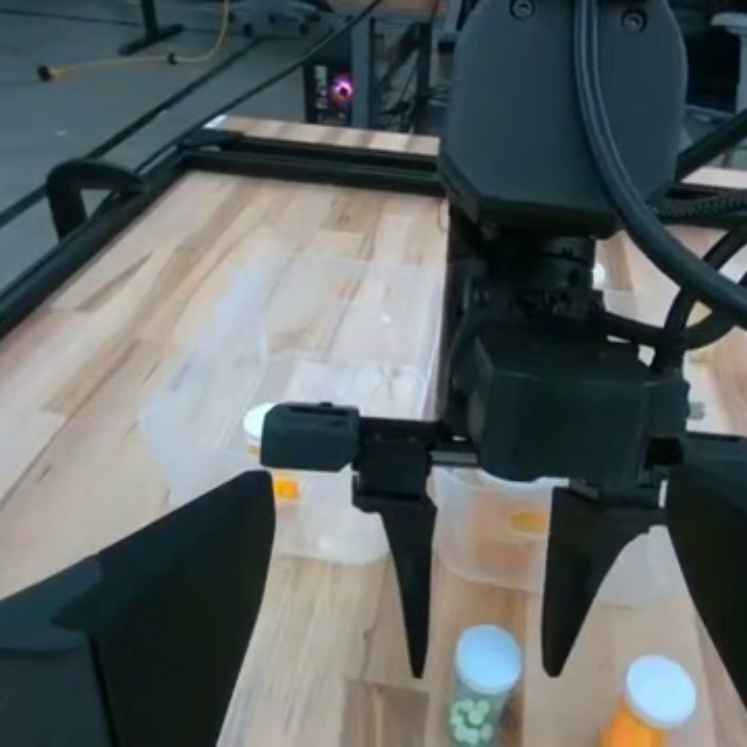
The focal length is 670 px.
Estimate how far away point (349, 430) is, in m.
0.231
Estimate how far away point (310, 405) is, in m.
0.239
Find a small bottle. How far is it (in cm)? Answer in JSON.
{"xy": [488, 654], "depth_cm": 26.5}
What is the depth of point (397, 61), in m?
2.622
